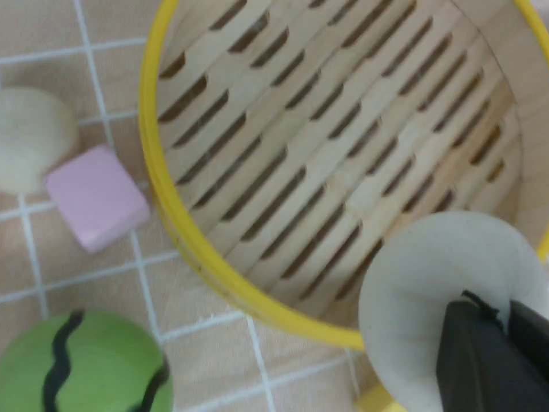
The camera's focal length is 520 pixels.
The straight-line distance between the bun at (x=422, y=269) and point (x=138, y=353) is 0.13 meters.
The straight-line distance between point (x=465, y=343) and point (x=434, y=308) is 0.02 meters.
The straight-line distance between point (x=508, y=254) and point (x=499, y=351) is 0.03 meters.
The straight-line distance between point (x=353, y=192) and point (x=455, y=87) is 0.09 meters.
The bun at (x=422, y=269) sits 0.12 meters from the camera.
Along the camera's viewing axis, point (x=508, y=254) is 0.12 meters out.
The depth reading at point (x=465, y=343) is 0.10 meters.
